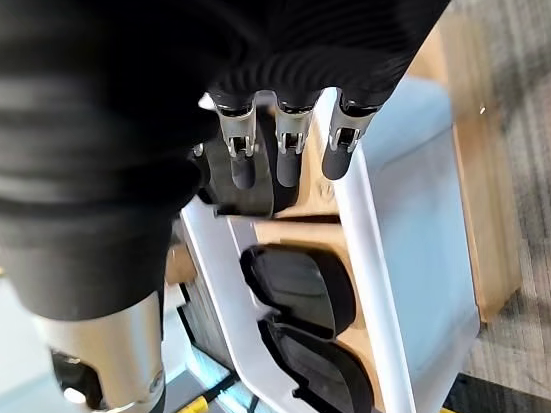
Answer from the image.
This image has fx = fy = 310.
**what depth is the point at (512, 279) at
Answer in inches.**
about 20.3 inches

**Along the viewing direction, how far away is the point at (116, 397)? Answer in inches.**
about 2.9 inches

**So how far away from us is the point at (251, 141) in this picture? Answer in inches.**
about 6.0 inches

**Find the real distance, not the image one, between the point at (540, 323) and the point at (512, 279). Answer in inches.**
about 4.0 inches

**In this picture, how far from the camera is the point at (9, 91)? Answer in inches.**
about 1.7 inches

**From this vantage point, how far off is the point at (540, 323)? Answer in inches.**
about 20.8 inches

